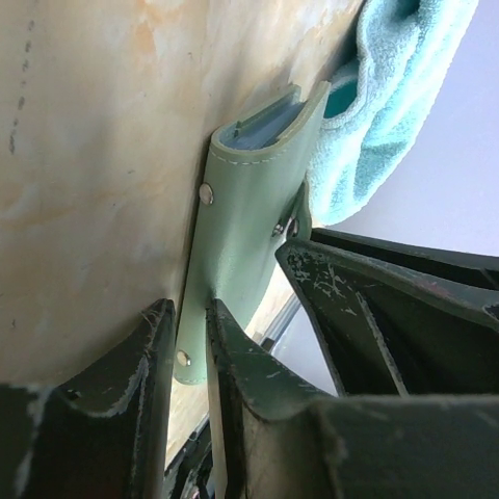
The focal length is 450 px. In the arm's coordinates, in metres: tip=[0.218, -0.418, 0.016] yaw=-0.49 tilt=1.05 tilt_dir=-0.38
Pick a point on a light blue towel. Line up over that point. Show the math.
Light blue towel: at (410, 30)
Going straight down, the gripper lands at: (168, 299)
Offset right in the picture ≈ 0.205 m
Offset up in the picture ≈ 0.034 m
Picture right, in the arm's axes = (cos(yaw), sin(yaw)) = (cos(-0.49), sin(-0.49)) = (0.882, -0.471)
Picture up, in the arm's axes = (-sin(yaw), cos(yaw)) = (0.471, 0.882)
Move = offset right × picture right + offset up × picture up = 0.205 × (0.882, -0.471) + 0.034 × (0.471, 0.882) = (0.197, -0.067) m
Goal = tip + move = (0.218, -0.418) + (0.197, -0.067) = (0.415, -0.485) m
Distance to move = √(0.197² + (-0.067)²) = 0.208 m
Already lined up (within 0.02 m)? 0.208 ≥ 0.02, so no
